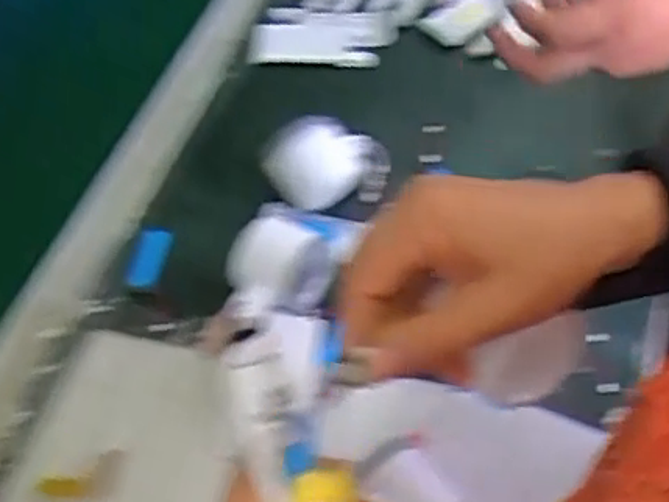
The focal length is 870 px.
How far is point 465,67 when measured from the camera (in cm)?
76.6

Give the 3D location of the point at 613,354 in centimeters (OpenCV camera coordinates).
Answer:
(19.7, 7.3, 60.4)

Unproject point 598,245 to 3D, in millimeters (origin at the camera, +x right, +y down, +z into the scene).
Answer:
(104, -2, 338)

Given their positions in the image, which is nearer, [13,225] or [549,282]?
[549,282]

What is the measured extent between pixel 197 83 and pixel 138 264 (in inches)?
8.13

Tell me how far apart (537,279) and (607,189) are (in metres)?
0.05

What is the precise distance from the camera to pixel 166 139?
0.75 metres

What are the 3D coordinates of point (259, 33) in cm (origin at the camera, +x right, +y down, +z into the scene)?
(-6.7, -19.5, 77.9)

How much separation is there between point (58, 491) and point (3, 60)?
39.7 centimetres

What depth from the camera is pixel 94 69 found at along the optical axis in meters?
0.79

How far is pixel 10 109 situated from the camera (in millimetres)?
760

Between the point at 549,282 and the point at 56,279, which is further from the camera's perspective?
the point at 56,279

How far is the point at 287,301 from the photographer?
61.1 centimetres

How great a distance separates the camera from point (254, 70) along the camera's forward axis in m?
0.77

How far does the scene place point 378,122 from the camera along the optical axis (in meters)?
0.72

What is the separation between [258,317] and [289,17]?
0.32m

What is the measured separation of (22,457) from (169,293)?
14.8 cm

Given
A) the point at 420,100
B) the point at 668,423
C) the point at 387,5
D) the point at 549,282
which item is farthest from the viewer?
the point at 387,5

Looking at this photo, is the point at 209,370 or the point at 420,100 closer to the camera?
the point at 209,370

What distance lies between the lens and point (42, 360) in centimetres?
60.8

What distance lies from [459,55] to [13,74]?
1.284 ft

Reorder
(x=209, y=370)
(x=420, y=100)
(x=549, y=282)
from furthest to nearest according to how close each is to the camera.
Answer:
(x=420, y=100), (x=209, y=370), (x=549, y=282)

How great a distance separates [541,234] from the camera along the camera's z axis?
33.7 cm
